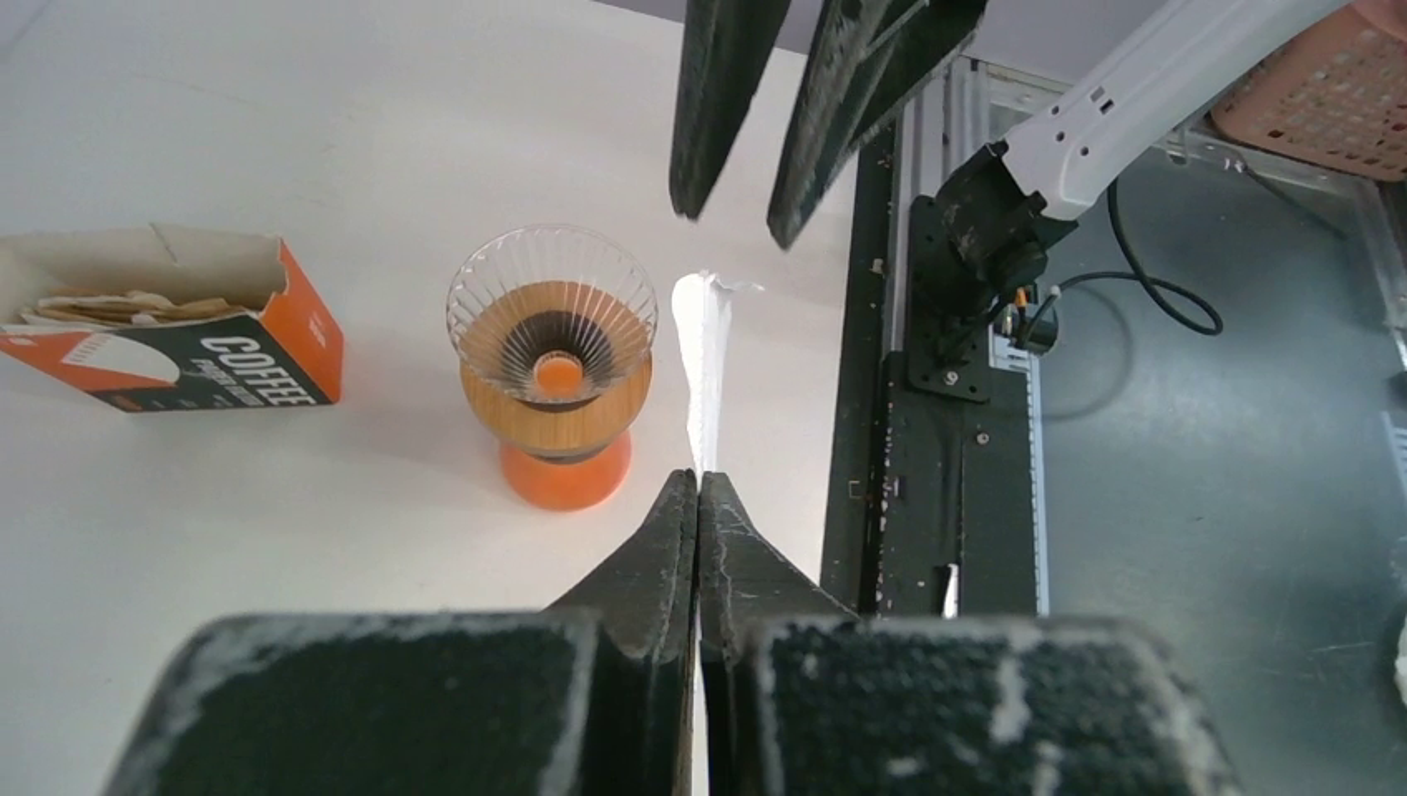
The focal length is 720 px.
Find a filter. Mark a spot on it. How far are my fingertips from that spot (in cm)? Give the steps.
Where the fingertips would meet: at (699, 485), depth ≈ 14.9 cm
Filter: at (555, 314), depth ≈ 38.5 cm
Ahead = object depth - fingertip depth = 38.5 - 14.9 = 23.6 cm
Right of the fingertips ≈ -8.0 cm
Down from the fingertips ≈ -6.4 cm
Distance = √(ahead² + right² + down²) = √(23.6² + (-8.0)² + (-6.4)²) = 25.7 cm
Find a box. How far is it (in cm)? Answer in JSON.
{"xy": [256, 357], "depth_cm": 40.6}
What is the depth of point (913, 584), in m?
0.502
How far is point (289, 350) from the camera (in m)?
0.410
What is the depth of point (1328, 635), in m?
0.541
